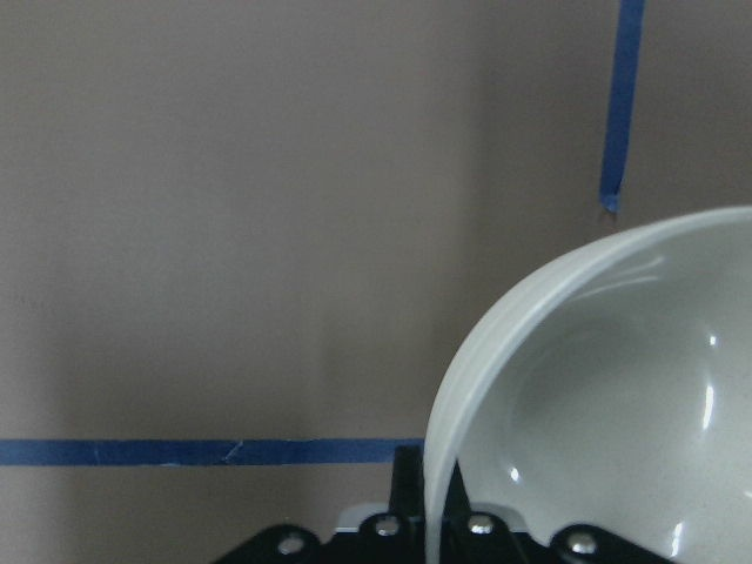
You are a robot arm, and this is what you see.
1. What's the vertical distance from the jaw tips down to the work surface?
4.9 centimeters
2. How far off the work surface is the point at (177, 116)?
0.0 centimeters
